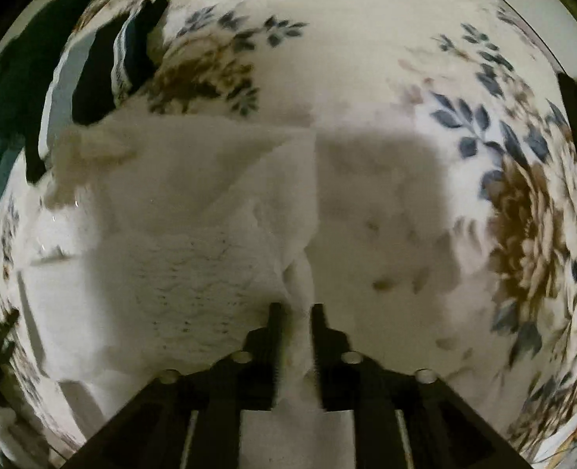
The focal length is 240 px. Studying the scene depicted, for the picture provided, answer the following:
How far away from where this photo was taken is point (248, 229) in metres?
0.140

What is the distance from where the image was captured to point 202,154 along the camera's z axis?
5.87 inches

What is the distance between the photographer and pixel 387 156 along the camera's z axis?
0.513 ft

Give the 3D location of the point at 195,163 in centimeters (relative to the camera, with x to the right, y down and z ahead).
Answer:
(-6.3, -4.8, 14.9)

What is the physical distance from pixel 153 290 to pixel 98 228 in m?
0.077

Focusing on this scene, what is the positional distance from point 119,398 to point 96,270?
0.419 feet

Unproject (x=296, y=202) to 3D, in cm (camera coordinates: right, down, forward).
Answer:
(0.4, -1.9, 13.9)

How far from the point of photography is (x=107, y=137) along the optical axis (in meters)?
0.165

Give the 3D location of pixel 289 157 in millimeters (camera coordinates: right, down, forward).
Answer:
(0, -46, 139)

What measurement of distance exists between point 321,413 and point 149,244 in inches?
6.37

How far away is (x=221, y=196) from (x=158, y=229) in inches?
1.93

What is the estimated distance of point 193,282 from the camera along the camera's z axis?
0.137m

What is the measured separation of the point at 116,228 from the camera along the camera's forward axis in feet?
0.481

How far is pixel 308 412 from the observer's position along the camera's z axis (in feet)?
0.439

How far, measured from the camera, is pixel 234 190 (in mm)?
141

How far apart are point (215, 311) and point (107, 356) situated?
0.124 meters

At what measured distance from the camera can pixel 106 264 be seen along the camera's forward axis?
140 millimetres

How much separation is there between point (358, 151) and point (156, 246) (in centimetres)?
14.9
